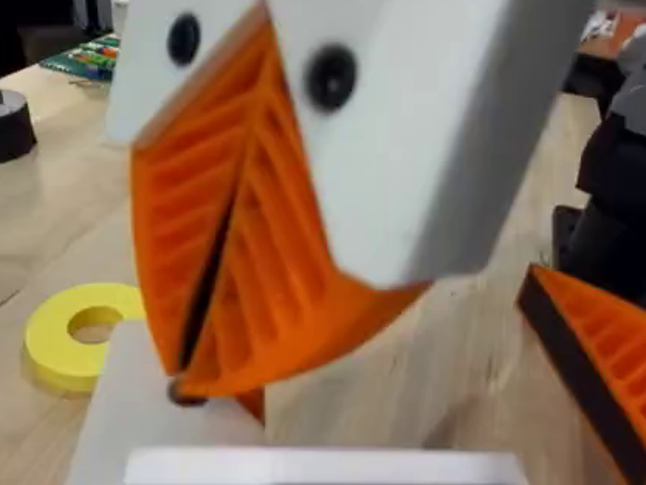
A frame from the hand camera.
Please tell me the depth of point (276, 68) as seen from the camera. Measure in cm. About 12.5 centimeters.
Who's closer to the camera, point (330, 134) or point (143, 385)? Point (330, 134).
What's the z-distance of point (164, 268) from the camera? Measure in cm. About 15.0 centimeters.
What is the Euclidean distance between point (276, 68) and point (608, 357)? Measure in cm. About 14.2 centimeters.
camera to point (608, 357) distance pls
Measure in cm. About 19.1 centimeters.
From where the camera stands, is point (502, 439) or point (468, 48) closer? Point (468, 48).
